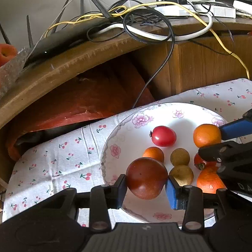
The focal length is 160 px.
Width of the dark red plum located at 146,178 please. Give it in centimeters. Use a full sentence.
Answer:
The width across the dark red plum located at 146,178 works out to 3.7 centimeters.
Checking: how far is the dark red plum located at 146,178 from the flowered plate located at 124,138? Give it in centimeters. Use a full sentence.
Answer:
The distance separating the dark red plum located at 146,178 and the flowered plate located at 124,138 is roughly 10.8 centimeters.
How far is the flowered plate located at 124,138 from where the picture was taken? Give it in centimeters. Use a full sentence.
Answer:
The distance between the lens and the flowered plate located at 124,138 is 23.0 centimeters.
